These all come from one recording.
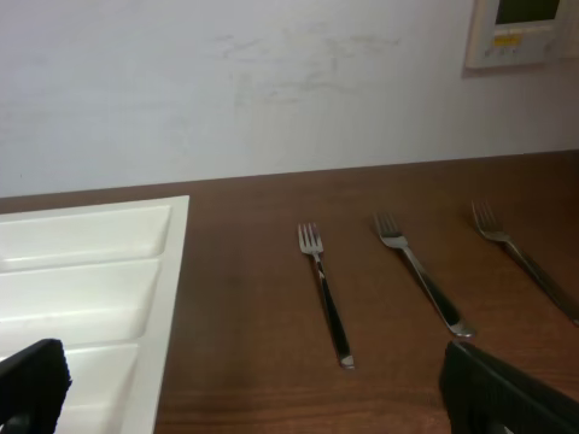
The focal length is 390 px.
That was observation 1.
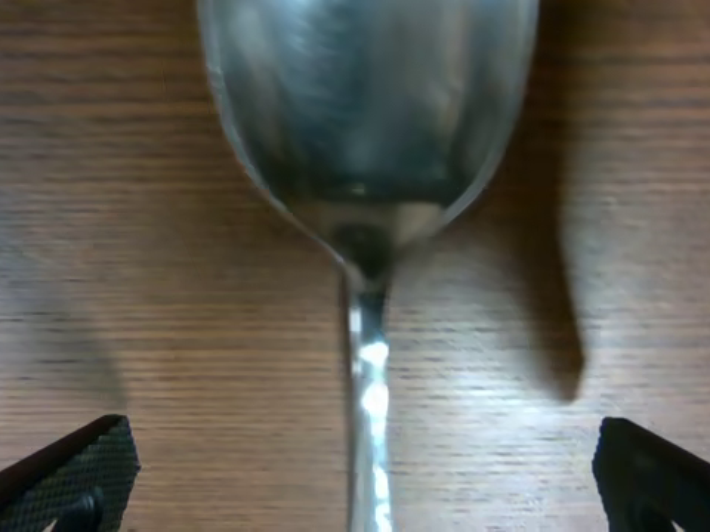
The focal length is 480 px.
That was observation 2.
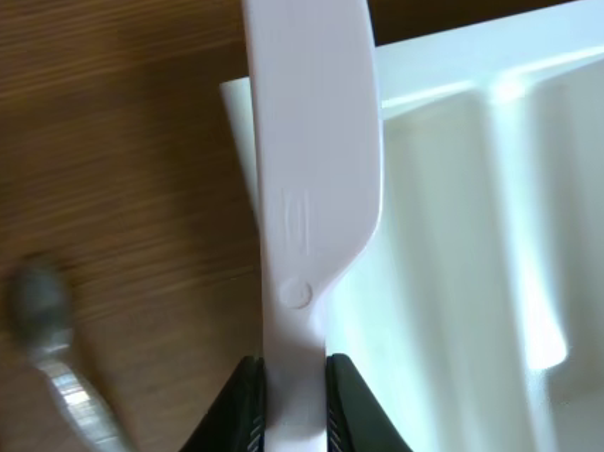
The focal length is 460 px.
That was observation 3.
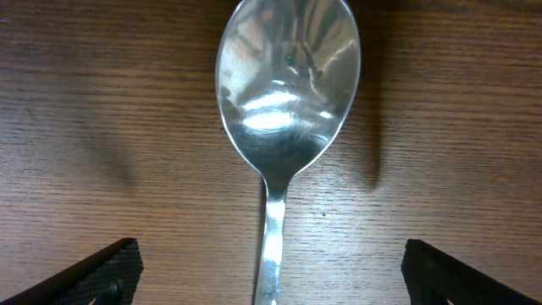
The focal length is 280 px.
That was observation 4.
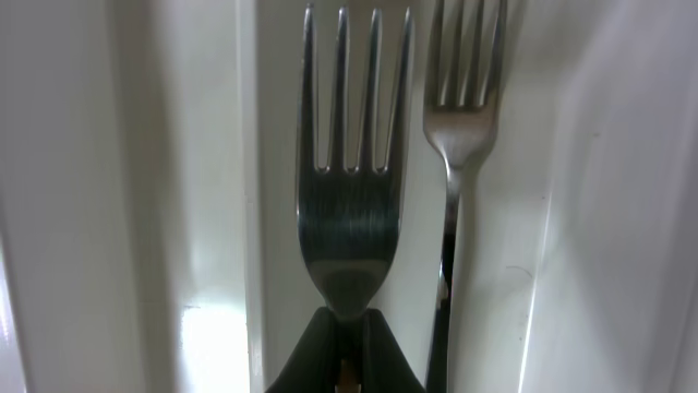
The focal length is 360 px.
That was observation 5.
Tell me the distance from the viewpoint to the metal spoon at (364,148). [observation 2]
About 0.067 meters
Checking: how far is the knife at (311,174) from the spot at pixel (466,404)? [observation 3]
About 0.217 meters
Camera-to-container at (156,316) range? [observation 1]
About 0.277 meters
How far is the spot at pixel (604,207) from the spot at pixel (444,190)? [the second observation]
About 0.032 meters
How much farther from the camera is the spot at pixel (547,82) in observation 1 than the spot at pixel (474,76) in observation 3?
0.464 meters
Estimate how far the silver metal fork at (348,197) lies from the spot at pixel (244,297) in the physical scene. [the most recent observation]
About 0.098 meters
